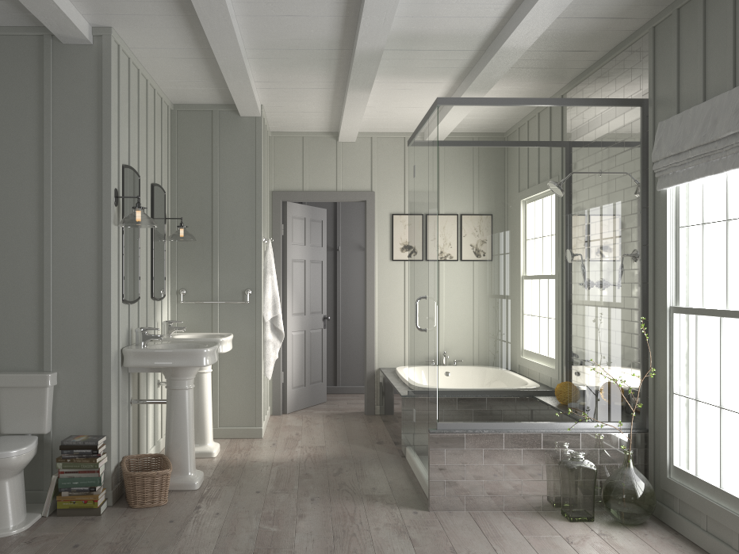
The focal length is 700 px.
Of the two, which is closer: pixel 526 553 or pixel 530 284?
pixel 526 553

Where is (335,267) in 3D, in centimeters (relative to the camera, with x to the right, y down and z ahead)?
(-41, -11, 819)

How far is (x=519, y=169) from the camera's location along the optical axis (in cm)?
410

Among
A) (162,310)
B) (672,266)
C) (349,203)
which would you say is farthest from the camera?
(349,203)

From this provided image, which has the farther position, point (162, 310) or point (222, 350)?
point (162, 310)

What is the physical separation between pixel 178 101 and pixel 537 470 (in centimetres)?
393

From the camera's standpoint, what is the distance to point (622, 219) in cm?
414

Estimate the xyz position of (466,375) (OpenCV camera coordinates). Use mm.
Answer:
(554, 565, 4061)

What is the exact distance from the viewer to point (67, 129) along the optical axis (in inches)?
156

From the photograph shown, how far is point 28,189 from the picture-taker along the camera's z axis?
395 centimetres

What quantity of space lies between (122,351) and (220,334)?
4.39 feet

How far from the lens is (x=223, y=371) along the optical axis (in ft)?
18.9

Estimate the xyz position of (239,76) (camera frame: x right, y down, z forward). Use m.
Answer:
(-0.88, -1.35, 4.67)

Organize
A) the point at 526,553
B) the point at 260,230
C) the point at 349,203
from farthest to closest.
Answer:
1. the point at 349,203
2. the point at 260,230
3. the point at 526,553

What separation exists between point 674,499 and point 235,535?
2315 millimetres

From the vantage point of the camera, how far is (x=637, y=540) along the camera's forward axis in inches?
143

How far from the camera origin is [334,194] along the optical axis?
6.86 meters

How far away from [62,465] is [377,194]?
13.3 feet

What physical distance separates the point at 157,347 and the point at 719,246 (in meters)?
3.30

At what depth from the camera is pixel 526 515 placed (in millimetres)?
3966

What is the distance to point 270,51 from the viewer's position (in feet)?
14.7

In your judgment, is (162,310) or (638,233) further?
(162,310)

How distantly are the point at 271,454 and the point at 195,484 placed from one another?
3.29 ft
